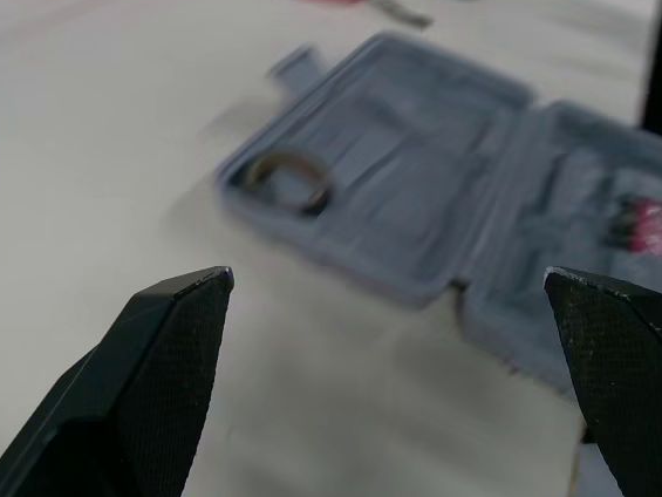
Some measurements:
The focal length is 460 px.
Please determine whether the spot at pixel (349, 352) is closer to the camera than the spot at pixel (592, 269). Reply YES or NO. YES
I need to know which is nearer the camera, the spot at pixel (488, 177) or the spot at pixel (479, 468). the spot at pixel (479, 468)
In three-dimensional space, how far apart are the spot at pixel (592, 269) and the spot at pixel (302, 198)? around 15.3 cm
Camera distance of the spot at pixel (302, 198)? around 23.3 cm
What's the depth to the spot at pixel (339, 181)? around 24.6 cm
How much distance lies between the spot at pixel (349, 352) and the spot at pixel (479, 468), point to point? around 6.5 cm
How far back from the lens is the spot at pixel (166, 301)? around 7.5 cm
